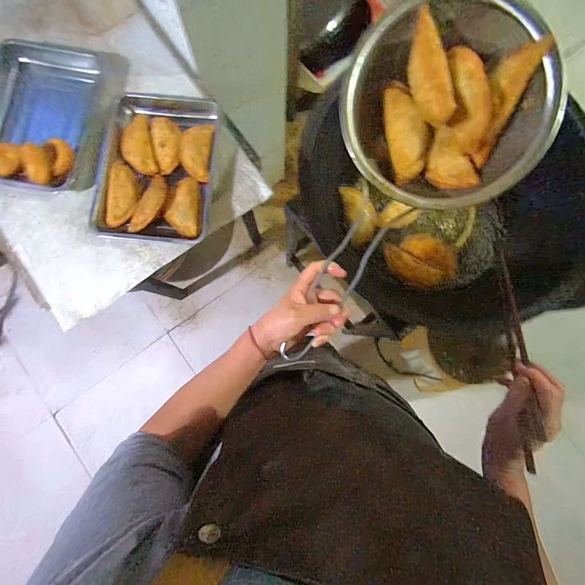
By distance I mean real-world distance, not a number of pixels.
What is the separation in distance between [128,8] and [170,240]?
24.40 inches

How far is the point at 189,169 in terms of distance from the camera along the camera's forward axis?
0.637 m

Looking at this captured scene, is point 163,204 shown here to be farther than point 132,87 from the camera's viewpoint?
No

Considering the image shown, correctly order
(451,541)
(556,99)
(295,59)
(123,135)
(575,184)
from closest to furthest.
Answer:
(451,541), (556,99), (575,184), (123,135), (295,59)

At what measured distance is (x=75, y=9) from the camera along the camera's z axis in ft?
2.331

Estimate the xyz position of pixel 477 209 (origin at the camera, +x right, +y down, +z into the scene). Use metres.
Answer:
(0.424, -0.190, 0.658)

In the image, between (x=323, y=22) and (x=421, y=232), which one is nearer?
(x=421, y=232)

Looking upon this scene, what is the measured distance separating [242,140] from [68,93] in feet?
1.449

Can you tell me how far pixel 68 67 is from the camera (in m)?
0.679

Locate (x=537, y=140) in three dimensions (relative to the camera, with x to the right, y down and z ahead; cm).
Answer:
(28.6, -17.8, 33.5)

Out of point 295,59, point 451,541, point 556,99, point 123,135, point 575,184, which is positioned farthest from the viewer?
point 295,59

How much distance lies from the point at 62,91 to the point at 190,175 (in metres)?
0.395

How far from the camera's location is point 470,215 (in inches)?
25.90

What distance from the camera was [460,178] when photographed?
37.3cm

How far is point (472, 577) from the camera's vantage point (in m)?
0.272

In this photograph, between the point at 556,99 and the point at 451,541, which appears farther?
the point at 556,99

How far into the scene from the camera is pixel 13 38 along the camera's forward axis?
673mm

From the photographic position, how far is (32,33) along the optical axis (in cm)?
68.7

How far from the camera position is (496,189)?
1.132 ft

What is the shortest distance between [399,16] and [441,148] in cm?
15.3

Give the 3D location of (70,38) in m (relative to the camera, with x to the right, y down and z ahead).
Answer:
(-0.538, -0.615, 0.694)

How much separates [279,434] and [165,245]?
1.480 ft

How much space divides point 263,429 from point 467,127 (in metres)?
0.452
